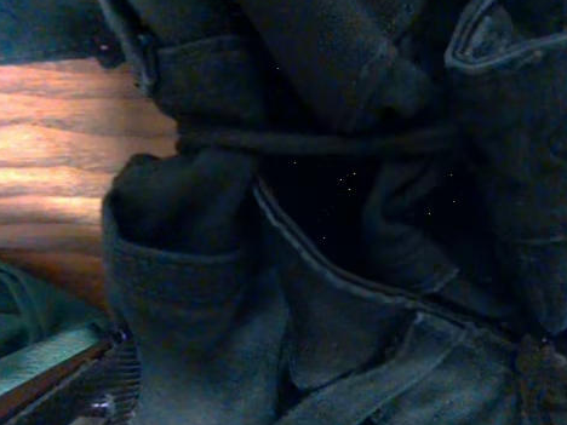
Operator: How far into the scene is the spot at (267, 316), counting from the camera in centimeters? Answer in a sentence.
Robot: I'd estimate 9.3 cm.
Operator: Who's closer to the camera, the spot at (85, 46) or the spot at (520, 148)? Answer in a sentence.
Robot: The nearer one is the spot at (520, 148).
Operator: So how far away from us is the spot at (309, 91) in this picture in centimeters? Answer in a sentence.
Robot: I'd say 7.1 cm.
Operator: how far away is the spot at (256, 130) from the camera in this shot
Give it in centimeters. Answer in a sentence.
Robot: The camera is 7.6 cm from the spot at (256, 130).
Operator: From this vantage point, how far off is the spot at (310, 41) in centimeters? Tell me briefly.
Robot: Maybe 6.7 cm.
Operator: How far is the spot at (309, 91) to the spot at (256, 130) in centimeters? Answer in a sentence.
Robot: I get 1.3 cm.
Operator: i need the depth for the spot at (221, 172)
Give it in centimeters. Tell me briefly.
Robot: Roughly 7.7 cm from the viewpoint.
